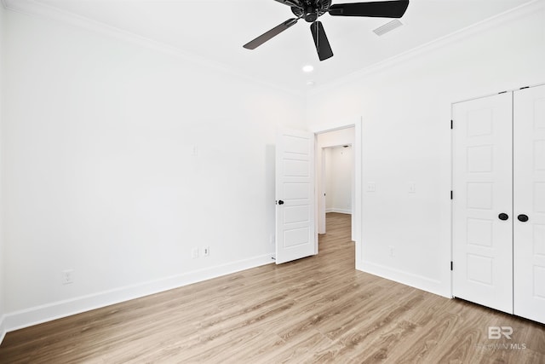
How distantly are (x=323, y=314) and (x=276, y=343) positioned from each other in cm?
63

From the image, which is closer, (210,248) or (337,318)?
(337,318)

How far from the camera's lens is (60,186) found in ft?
7.98

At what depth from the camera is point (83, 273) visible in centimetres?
253

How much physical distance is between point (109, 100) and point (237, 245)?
7.94 feet

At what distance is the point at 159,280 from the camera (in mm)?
2988

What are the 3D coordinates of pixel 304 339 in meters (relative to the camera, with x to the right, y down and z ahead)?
(0.26, 1.31, 2.07)

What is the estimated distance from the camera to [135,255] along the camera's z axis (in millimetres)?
2834

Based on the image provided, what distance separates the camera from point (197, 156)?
10.8 feet

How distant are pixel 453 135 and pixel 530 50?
930mm

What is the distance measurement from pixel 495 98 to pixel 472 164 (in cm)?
68

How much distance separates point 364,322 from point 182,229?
2281 mm

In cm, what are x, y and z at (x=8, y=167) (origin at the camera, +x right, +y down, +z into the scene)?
(-235, -13, 222)

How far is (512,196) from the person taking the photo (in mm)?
2410

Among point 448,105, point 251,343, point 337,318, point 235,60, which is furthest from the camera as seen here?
point 235,60

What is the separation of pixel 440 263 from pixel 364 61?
8.90 feet

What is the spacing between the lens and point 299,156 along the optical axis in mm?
4156

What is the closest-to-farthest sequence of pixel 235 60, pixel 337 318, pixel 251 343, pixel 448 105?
pixel 251 343
pixel 337 318
pixel 448 105
pixel 235 60

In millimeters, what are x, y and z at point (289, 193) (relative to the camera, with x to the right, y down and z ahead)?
(283, 193, 4043)

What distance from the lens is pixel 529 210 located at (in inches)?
91.4

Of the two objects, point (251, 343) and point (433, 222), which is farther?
point (433, 222)

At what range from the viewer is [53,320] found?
7.75 feet

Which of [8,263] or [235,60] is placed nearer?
[8,263]
